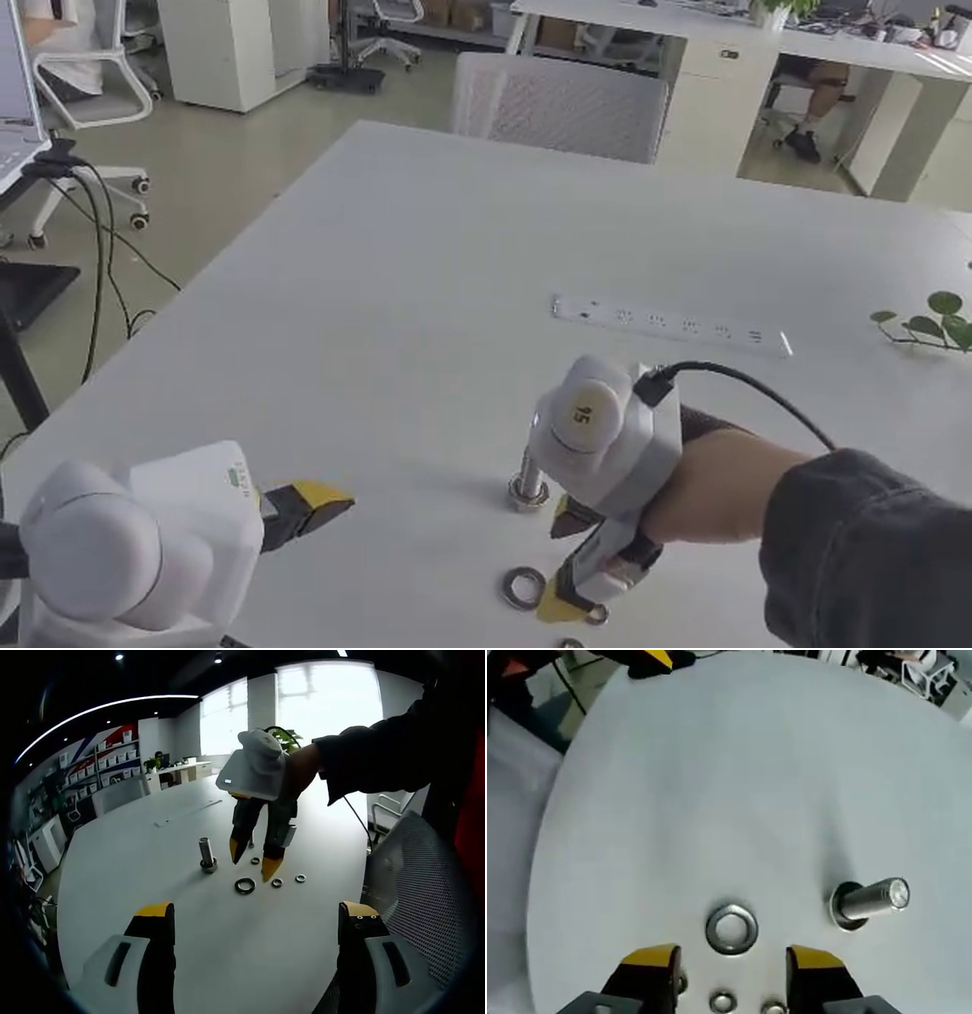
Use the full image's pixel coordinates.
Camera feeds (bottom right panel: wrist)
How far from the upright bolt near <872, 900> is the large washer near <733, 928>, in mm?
92
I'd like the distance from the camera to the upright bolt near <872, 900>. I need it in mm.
101
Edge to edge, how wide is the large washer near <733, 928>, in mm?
36
